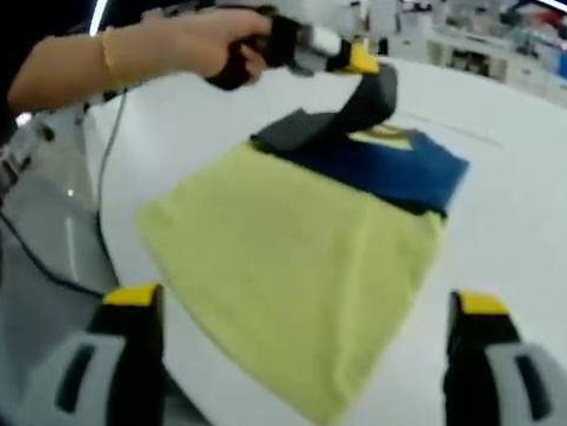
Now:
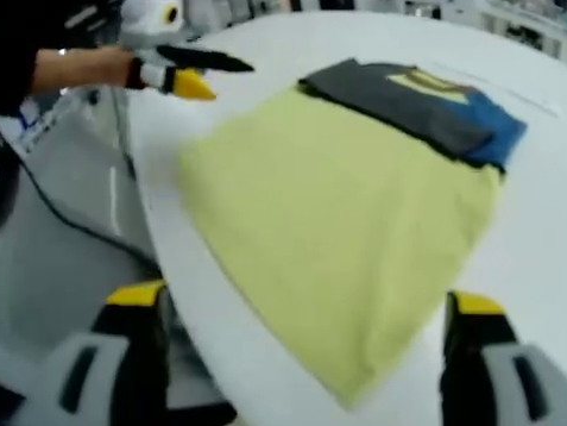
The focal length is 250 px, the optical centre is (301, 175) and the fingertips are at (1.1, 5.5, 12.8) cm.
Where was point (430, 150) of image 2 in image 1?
[375, 201]
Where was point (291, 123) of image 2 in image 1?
[245, 182]
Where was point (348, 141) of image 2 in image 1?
[299, 198]
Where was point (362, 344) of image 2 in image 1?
[329, 376]
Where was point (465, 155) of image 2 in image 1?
[408, 203]
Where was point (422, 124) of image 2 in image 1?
[367, 175]
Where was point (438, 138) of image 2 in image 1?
[382, 189]
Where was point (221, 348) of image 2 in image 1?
[201, 386]
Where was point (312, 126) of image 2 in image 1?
[264, 185]
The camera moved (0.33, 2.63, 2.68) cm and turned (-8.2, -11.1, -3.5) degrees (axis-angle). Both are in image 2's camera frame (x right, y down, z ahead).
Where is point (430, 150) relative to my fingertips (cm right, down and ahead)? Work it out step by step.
Match in image 1: (375, 201)
Lens distortion: too large to triangulate
Depth ≈ 24.8 cm
Right of the camera ≈ 14.3 cm
Down from the camera ≈ -2.8 cm
Offset = (right, down, depth) - fingertips = (14.3, -2.8, 24.8) - (1.1, 5.5, 12.8) = (13.2, -8.3, 12.0) cm
If I closed now, would that point be between the fingertips? no
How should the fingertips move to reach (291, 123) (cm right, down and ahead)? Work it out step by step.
Match in image 1: (245, 182)
Lens distortion: too large to triangulate
Depth ≈ 33.8 cm
Right of the camera ≈ -1.3 cm
Down from the camera ≈ -7.2 cm
Offset = (right, down, depth) - fingertips = (-1.3, -7.2, 33.8) - (1.1, 5.5, 12.8) = (-2.4, -12.7, 21.0) cm
If I closed now, would that point be between the fingertips? no
